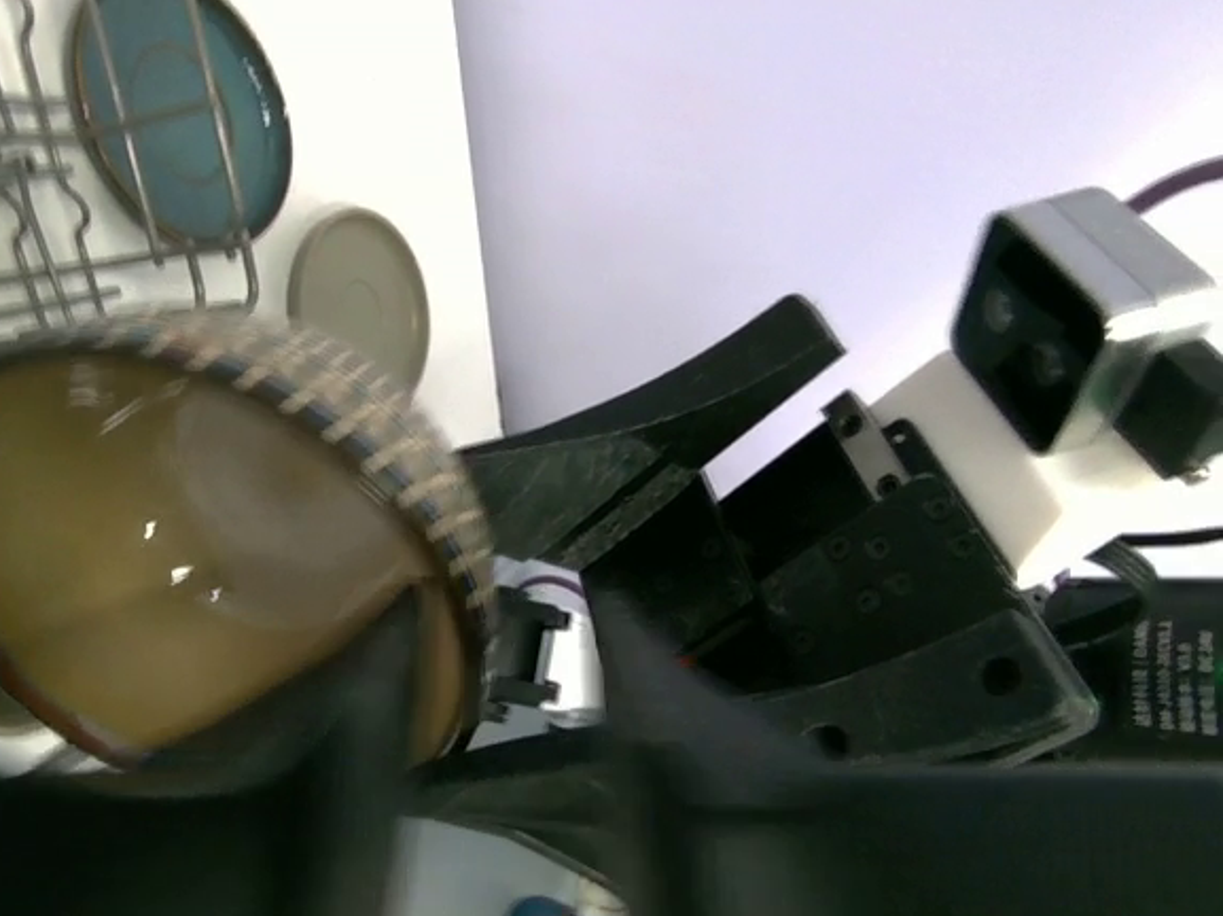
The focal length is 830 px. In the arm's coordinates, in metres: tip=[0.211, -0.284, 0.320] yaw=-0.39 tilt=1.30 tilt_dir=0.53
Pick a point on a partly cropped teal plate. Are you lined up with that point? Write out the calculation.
Partly cropped teal plate: at (151, 41)
Where the gripper would land if lowered straight down: (190, 578)
Gap right in the image ≈ 0.166 m, after correcting for the viewing angle (in raw pixels, the point is left of the landing spot)
Gap up in the image ≈ 0.250 m
Image right, in the arm's axes = (cos(yaw), sin(yaw)) = (cos(-0.39), sin(-0.39)) = (0.925, -0.380)
Image up, in the arm's axes = (-sin(yaw), cos(yaw)) = (0.380, 0.925)
Move = gap right × image right + gap up × image up = 0.166 × (0.925, -0.380) + 0.250 × (0.380, 0.925) = (0.249, 0.168) m
Target = tip + move = (0.211, -0.284) + (0.249, 0.168) = (0.460, -0.116) m
Distance to move = √(0.249² + 0.168²) = 0.300 m
Lined up (within 0.02 m)? 0.300 ≥ 0.02, so no
